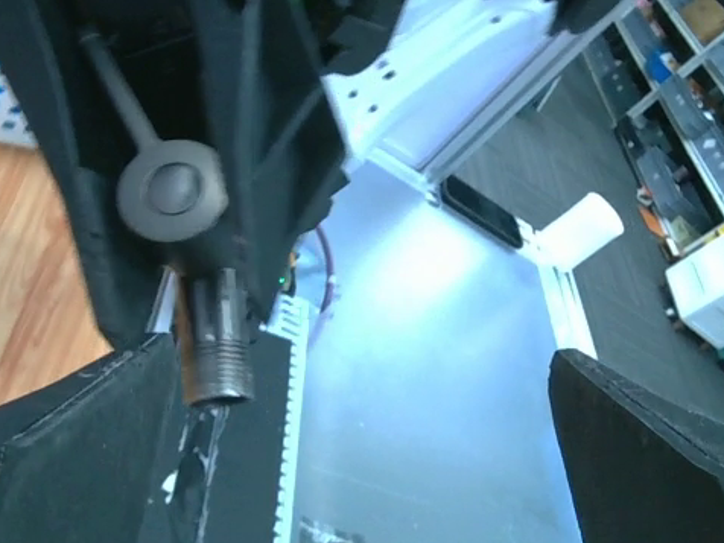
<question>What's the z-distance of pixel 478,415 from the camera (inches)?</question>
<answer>26.2 in.</answer>
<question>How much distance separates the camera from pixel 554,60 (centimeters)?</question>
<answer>78.8 cm from the camera.</answer>
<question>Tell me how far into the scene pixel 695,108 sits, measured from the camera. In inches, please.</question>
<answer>Its depth is about 186.2 in.</answer>
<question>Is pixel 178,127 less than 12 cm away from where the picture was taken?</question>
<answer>Nope</answer>
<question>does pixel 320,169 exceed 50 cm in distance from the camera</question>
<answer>Nope</answer>
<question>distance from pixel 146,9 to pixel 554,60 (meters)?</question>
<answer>I get 0.689 m.</answer>
